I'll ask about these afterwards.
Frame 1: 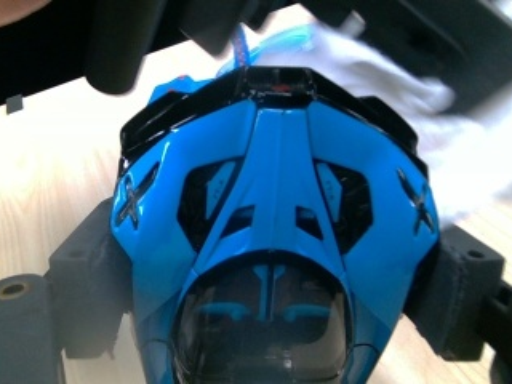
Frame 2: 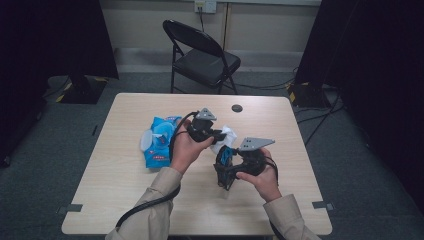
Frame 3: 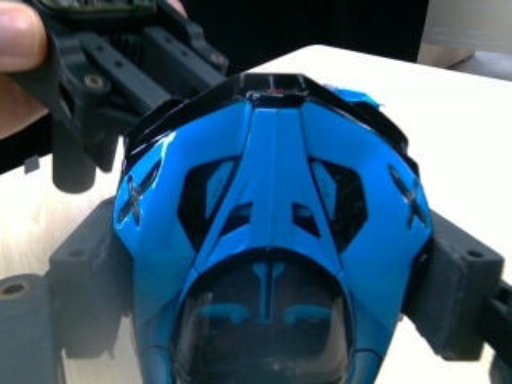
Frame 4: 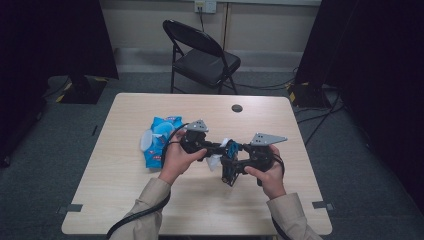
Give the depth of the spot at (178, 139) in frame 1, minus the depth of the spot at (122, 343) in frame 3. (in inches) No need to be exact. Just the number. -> -7
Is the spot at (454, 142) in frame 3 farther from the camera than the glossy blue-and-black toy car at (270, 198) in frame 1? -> Yes.
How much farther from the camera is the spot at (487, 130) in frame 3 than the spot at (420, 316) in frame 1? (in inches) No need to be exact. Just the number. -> 11
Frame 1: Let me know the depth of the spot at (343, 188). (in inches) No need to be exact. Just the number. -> 3
